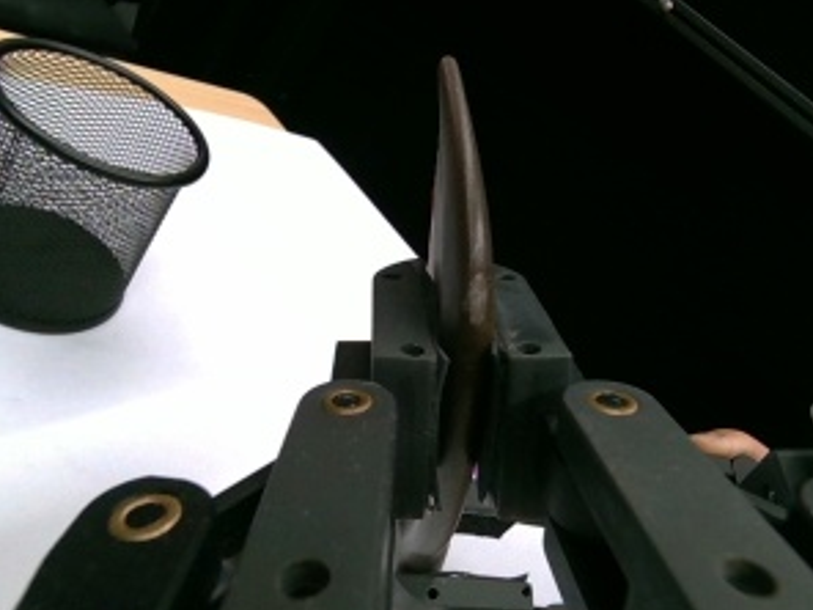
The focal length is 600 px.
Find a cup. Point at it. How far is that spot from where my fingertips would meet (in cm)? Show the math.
Where the fingertips would meet: pixel (456, 324), depth ≈ 11.2 cm
Cup: pixel (34, 256), depth ≈ 24.6 cm
Ahead = object depth - fingertip depth = 24.6 - 11.2 = 13.4 cm
Right of the fingertips ≈ -16.3 cm
Down from the fingertips ≈ -2.6 cm
Straight-line distance = √(ahead² + right² + down²) = √(13.4² + (-16.3)² + (-2.6)²) = 21.3 cm
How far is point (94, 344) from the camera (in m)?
0.287
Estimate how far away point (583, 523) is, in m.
0.073
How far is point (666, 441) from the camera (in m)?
0.066
